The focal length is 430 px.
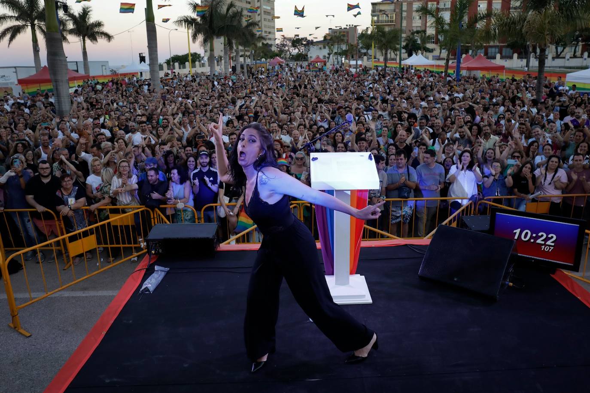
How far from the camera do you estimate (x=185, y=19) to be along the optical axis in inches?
1430

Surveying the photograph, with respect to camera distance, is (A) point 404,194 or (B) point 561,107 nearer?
(A) point 404,194

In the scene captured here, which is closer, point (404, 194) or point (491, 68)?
point (404, 194)

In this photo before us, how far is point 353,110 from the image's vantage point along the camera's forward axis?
40.4 feet

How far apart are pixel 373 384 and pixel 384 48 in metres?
52.4

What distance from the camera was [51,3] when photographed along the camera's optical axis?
13.3m

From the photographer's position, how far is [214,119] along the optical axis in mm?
12266

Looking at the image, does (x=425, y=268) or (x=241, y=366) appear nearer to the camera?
(x=241, y=366)

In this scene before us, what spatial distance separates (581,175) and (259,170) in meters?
5.79

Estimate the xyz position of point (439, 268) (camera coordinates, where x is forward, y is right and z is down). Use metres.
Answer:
(4.55, 1.53, 0.76)

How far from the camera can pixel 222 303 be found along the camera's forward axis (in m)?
4.30

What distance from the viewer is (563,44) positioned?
42750 millimetres

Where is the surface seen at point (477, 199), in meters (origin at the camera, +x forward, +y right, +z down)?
(6.35, 2.69, 0.04)

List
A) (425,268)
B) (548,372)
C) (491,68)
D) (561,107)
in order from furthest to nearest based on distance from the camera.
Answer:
(491,68), (561,107), (425,268), (548,372)

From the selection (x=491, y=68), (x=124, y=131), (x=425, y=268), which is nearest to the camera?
(x=425, y=268)

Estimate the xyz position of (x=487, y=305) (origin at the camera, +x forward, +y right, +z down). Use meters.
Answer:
(4.12, 1.84, 1.04)

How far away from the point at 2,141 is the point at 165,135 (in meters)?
3.40

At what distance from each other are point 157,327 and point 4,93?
25.0 metres

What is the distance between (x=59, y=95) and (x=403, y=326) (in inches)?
571

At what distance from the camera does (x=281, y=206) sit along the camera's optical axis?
302cm

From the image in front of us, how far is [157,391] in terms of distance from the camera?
10.3 feet

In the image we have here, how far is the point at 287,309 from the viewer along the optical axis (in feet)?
13.6

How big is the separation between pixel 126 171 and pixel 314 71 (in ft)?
157
